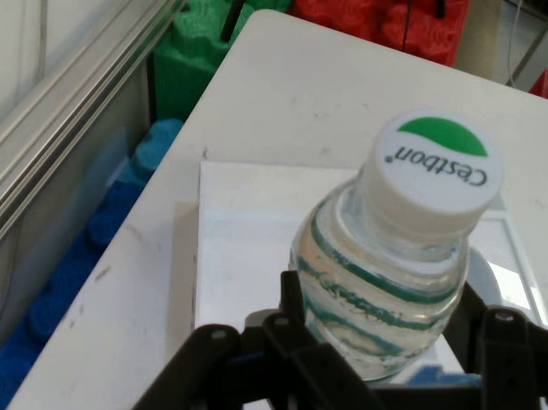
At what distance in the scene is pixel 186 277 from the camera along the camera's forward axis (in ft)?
1.74

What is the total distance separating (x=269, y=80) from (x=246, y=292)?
0.32 metres

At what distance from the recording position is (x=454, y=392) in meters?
0.11

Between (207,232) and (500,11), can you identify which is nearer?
(207,232)

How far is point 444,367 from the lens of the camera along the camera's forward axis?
16.97 inches

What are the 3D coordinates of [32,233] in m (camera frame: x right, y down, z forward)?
(-0.368, 0.043, 0.832)

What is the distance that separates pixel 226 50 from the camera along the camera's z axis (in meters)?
0.85

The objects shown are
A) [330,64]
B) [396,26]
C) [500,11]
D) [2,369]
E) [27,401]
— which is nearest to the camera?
[27,401]

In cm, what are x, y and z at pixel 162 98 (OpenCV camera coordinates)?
(-19.8, -19.0, 96.6)

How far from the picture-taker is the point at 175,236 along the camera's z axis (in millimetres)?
557

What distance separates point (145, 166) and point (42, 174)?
251mm

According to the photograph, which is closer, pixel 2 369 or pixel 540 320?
pixel 540 320

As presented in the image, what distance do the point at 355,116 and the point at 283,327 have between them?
597 millimetres

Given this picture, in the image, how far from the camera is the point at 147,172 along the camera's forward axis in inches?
34.62

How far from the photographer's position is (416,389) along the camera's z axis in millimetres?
112

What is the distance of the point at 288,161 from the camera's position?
641 millimetres

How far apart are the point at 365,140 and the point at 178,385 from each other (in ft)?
1.95

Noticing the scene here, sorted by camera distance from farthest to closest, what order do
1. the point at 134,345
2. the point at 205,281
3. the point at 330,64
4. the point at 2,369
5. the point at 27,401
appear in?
1. the point at 330,64
2. the point at 2,369
3. the point at 205,281
4. the point at 134,345
5. the point at 27,401

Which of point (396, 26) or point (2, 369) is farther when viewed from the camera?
point (396, 26)

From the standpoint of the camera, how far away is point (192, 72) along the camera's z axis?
2.921 ft

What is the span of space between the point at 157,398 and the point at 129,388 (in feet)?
1.26

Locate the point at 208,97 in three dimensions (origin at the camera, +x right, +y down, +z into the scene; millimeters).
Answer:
(-83, -138, 690)

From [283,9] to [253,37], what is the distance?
9.04 inches
